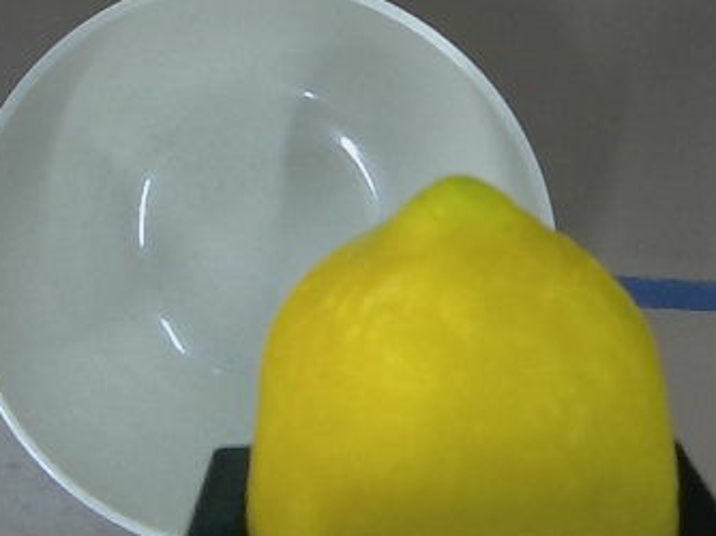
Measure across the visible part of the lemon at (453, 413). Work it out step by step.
Physical size ≈ 5.6 cm
Endpoints: (258, 413), (667, 413)
Size in pixels = 667 − 258 = 409 px
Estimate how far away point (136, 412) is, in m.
0.287
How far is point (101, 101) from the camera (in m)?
0.278
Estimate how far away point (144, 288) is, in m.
0.311
